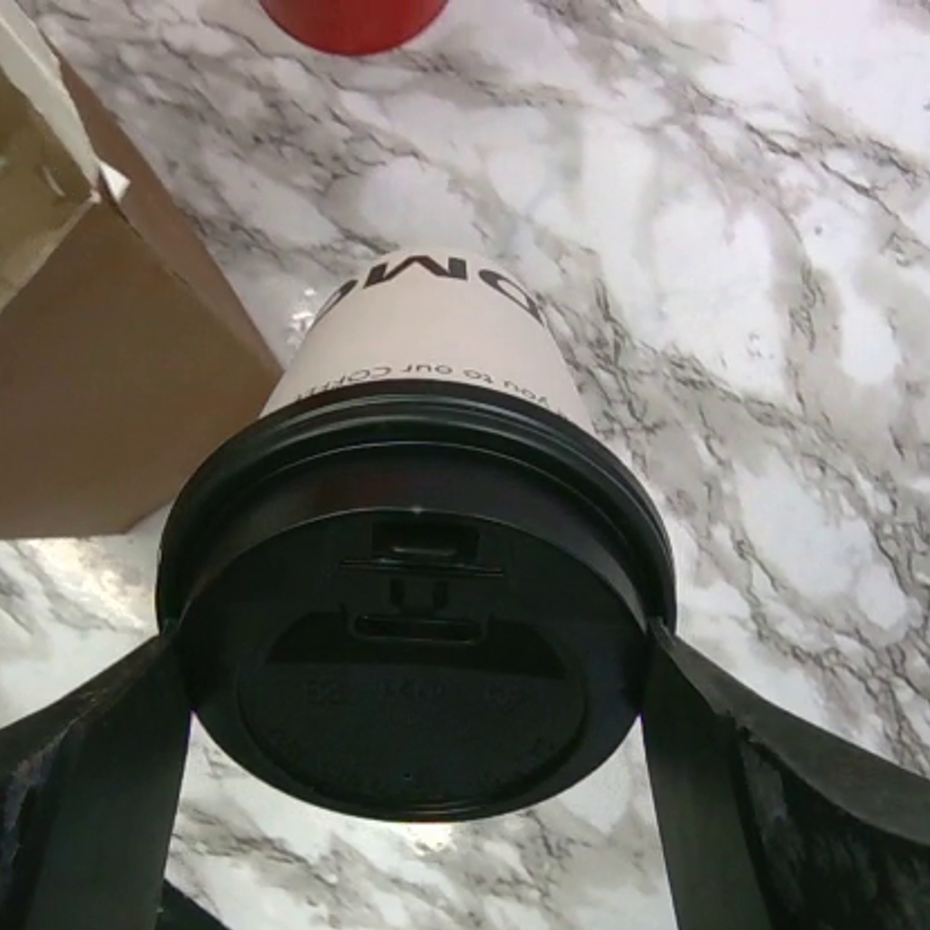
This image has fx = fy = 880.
**How wide must the gripper open to fit around the black lid at column 415, row 572?**
Best guess: 8.4 centimeters.

**What's the 3D distance the red cup at column 350, row 32 to the black lid at column 415, row 572?**
Approximately 37.5 centimeters.

**Depth-wise, the black lid at column 415, row 572 or the red cup at column 350, row 32: which comes first?**
The black lid is closer.

